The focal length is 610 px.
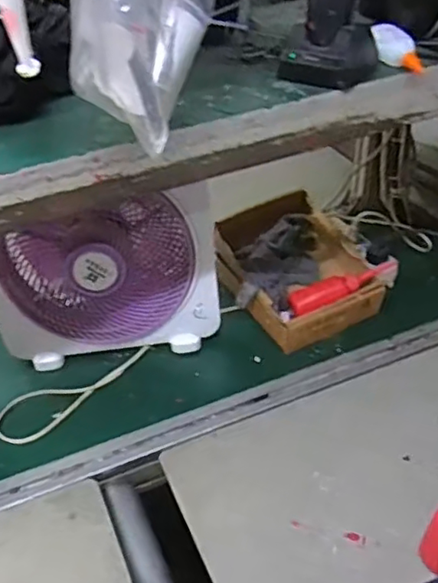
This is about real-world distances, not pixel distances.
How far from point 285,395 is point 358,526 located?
208 mm

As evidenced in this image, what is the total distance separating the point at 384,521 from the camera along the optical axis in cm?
69.5

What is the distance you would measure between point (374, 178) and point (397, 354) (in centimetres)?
36.9

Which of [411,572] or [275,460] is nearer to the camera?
[411,572]

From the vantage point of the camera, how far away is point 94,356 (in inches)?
36.37

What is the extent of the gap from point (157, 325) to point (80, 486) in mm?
255

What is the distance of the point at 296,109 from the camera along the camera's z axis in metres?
0.632

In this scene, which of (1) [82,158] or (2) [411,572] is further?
(2) [411,572]

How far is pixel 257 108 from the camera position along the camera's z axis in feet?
2.034

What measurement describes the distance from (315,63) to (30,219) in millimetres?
327

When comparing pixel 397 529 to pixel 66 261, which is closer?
pixel 397 529

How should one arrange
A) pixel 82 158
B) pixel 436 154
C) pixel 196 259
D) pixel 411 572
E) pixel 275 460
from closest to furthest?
pixel 82 158 → pixel 411 572 → pixel 275 460 → pixel 196 259 → pixel 436 154

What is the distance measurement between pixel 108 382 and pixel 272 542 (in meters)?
0.334

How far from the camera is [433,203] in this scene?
121.5 centimetres

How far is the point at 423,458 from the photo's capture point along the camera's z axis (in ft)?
2.479

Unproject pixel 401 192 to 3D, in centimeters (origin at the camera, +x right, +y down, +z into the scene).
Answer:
(32.1, -17.3, 110.3)

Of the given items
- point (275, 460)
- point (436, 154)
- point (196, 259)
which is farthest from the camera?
point (436, 154)

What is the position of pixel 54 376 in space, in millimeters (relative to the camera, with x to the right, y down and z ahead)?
(-245, 127, 898)

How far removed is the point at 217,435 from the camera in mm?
795

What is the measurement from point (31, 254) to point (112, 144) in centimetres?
31.5

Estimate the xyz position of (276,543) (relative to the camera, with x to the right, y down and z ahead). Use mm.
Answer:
(64, 283, 673)

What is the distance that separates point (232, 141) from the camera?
624mm

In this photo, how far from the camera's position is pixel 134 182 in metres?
0.600
